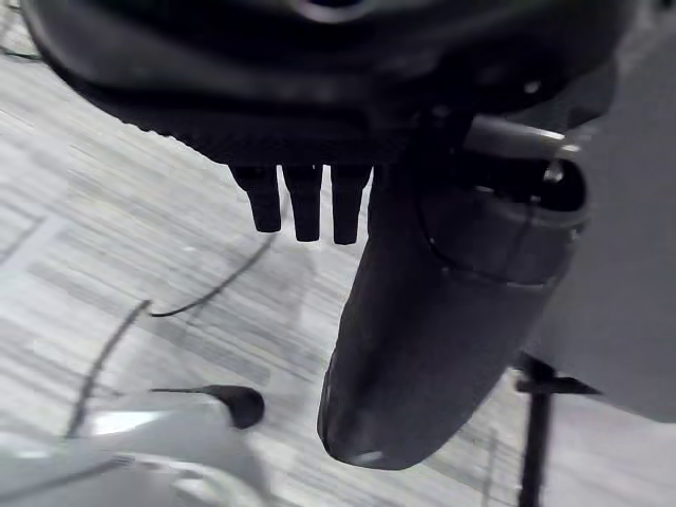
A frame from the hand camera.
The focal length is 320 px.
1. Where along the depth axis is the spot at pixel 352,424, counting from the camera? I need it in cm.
6.8 centimetres from the camera.
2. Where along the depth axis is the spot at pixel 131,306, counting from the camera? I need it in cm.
54.0 centimetres from the camera.
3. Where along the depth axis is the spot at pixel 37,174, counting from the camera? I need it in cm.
57.4 centimetres from the camera.
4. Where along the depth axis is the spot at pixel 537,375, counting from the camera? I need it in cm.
74.0 centimetres from the camera.
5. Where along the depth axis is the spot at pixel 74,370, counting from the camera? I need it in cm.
48.6 centimetres from the camera.
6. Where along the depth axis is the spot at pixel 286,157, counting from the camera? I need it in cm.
7.6 centimetres from the camera.
